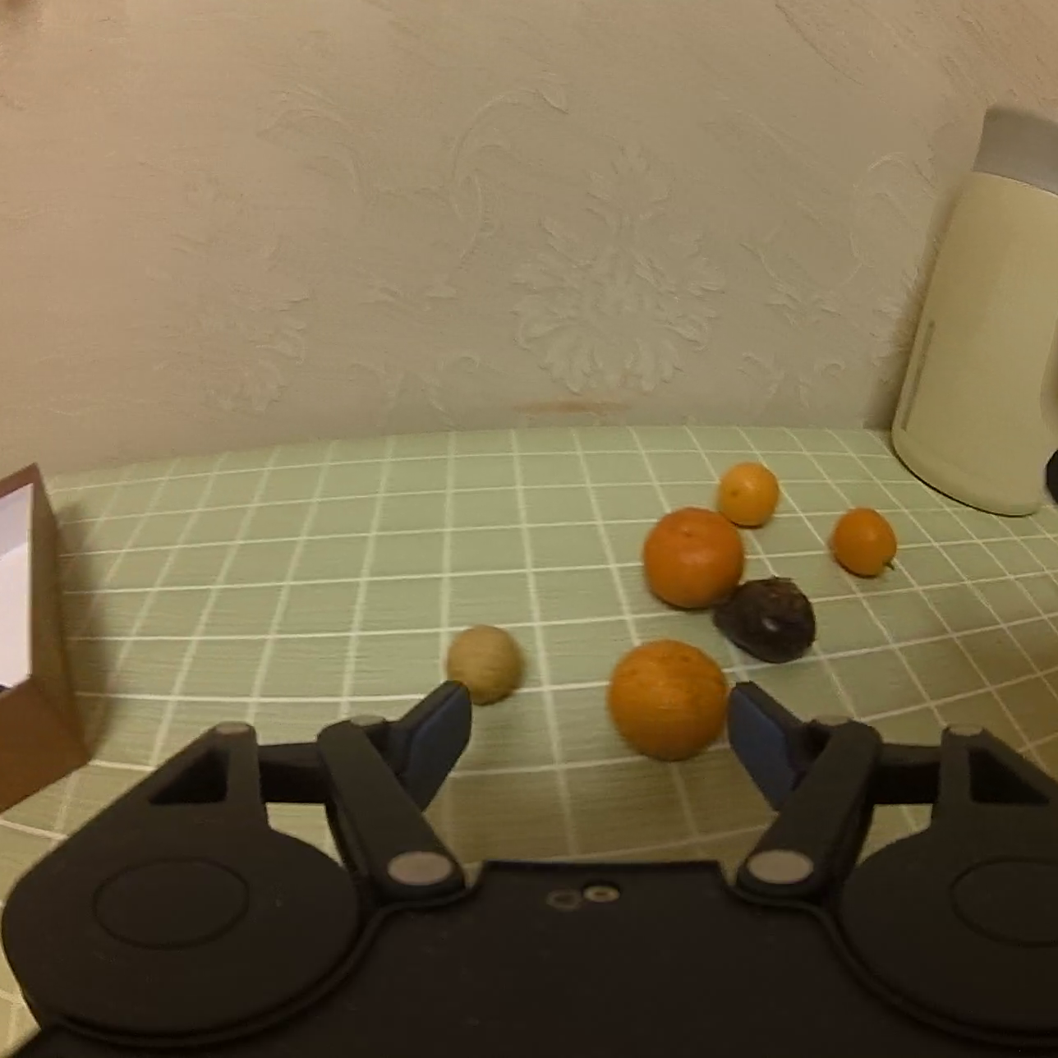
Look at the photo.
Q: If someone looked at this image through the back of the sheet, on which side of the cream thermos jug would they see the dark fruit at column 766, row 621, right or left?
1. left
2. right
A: 2.
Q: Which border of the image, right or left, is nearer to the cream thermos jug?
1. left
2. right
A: 2.
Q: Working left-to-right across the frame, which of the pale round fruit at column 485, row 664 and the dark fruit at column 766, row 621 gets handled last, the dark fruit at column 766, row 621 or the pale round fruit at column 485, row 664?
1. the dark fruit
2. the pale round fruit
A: 1.
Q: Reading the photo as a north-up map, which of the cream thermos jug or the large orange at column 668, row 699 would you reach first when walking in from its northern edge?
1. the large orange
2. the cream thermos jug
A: 2.
